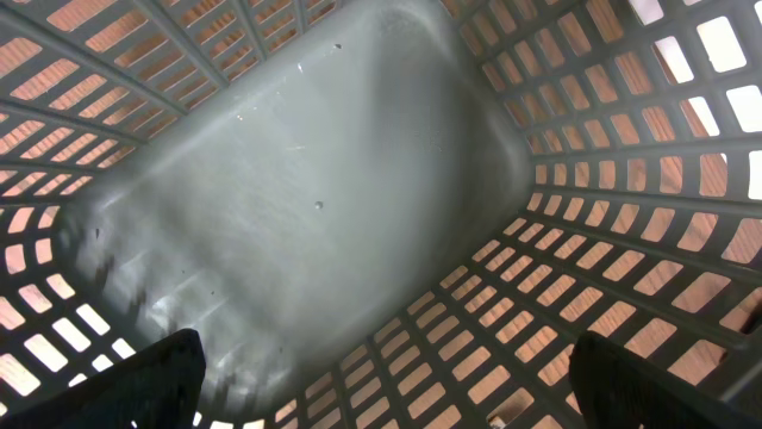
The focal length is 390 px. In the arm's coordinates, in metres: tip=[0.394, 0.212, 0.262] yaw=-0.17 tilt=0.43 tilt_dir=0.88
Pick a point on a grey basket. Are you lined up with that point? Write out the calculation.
Grey basket: pixel (623, 78)
Spot straight below the gripper: (318, 228)
Error right in the picture ≈ 0.175 m
Error up in the picture ≈ 0.106 m
Picture right, in the arm's axes = (cos(yaw), sin(yaw)) = (cos(-0.17), sin(-0.17)) = (0.986, -0.169)
Picture up, in the arm's axes = (-sin(yaw), cos(yaw)) = (0.169, 0.986)
Move = error right × picture right + error up × picture up = 0.175 × (0.986, -0.169) + 0.106 × (0.169, 0.986) = (0.190, 0.075) m
New position = tip + move = (0.394, 0.212) + (0.190, 0.075) = (0.584, 0.287) m
Length of the move = √(0.190² + 0.075²) = 0.204 m
Lined up (within 0.02 m)? 0.204 ≥ 0.02, so no
